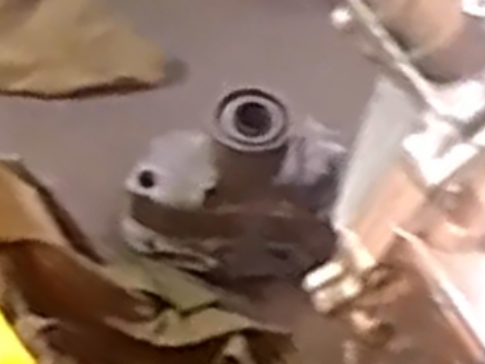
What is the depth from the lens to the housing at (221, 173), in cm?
98.2
